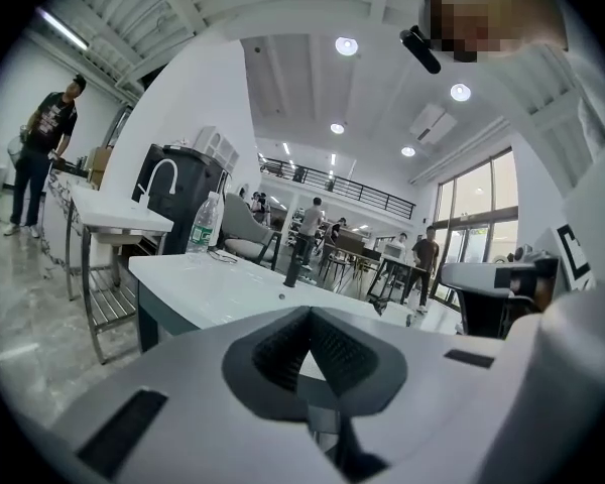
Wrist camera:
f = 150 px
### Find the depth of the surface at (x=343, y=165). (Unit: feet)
About 20.2 ft

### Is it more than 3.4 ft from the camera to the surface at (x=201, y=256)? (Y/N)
N

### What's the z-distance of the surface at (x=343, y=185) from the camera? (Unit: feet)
About 20.0 ft

